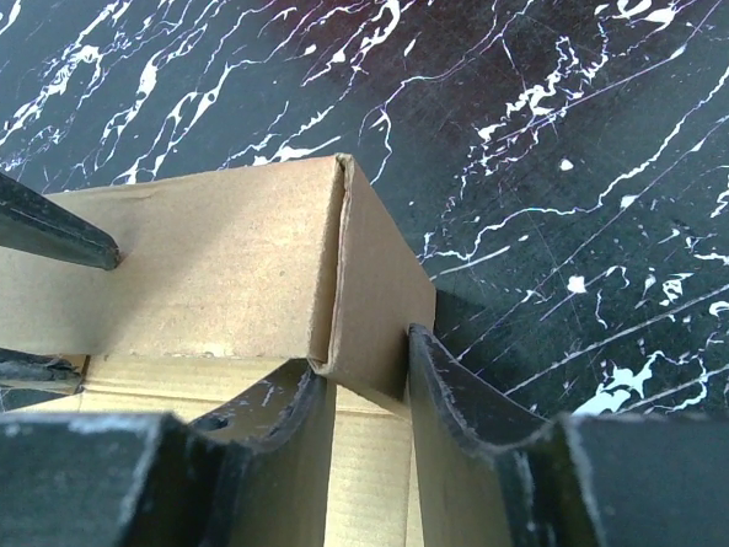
Measure the straight-line distance from the point at column 382, row 229 to the point at column 282, row 357.
A: 1.8 inches
B: 1.2 inches
Answer: A
Work out how far the point at column 282, row 357 is from the camera's viewpoint.
A: 9.3 inches
B: 3.9 inches
C: 6.0 inches
Answer: B
I want to know how far the point at column 16, row 460 is from the camera.
A: 1.3 inches
B: 0.7 inches
C: 0.4 inches
Answer: A
Depth order question: does the point at column 646, row 350 come after the point at column 382, row 229 going away from the camera?
A: No
B: Yes
Answer: B
How far off is the point at column 646, row 350 from the point at column 229, row 70?
A: 5.0 inches
B: 10.2 inches
C: 2.4 inches
Answer: B
Does the point at column 229, row 70 lie beyond 25 inches of the camera?
A: No
B: Yes
Answer: A
Which is more close to camera, the point at column 47, row 327 or the point at column 69, row 86?
A: the point at column 69, row 86
B: the point at column 47, row 327
Answer: B
